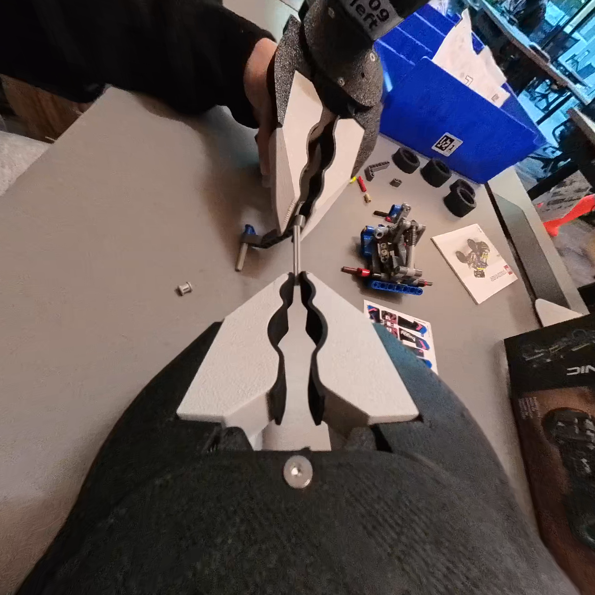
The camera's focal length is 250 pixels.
> Can you see whether the spot at pixel (474, 70) or the spot at pixel (54, 150) is farther from the camera?
The spot at pixel (474, 70) is more distant.
> Which is the more distant of the spot at pixel (559, 277) and the spot at pixel (383, 303)?
That's the spot at pixel (559, 277).
> how much farther is the spot at pixel (524, 388) compared to the spot at pixel (115, 201)
Answer in m.
By about 0.071 m.
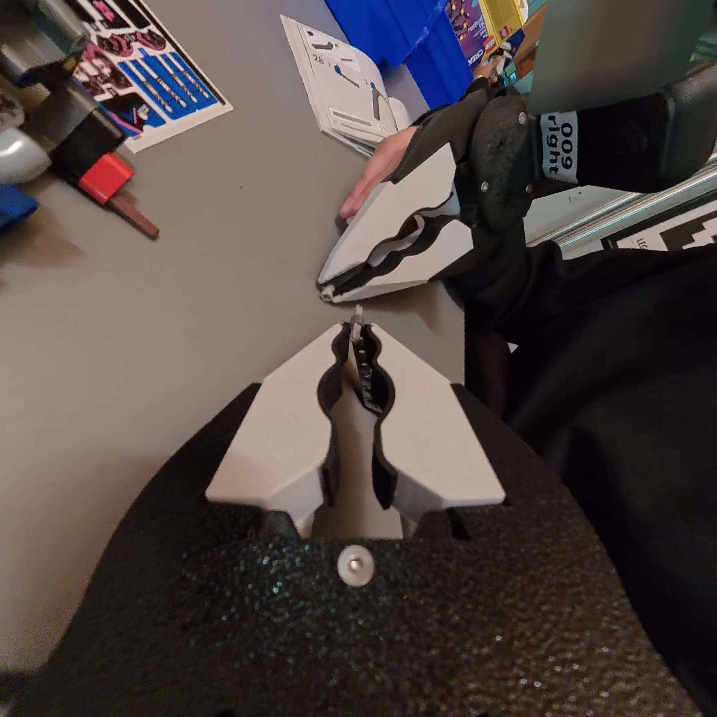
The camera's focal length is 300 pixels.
> Can you see whether the spot at pixel (360, 353) or the spot at pixel (24, 385) is farther from the camera?
The spot at pixel (360, 353) is more distant.
> Which is the more distant of the spot at pixel (684, 174) and the spot at pixel (106, 577)?
That's the spot at pixel (684, 174).
> how much farther is the spot at pixel (197, 347) compared to the spot at pixel (235, 499)
Answer in m.
By about 0.052 m.
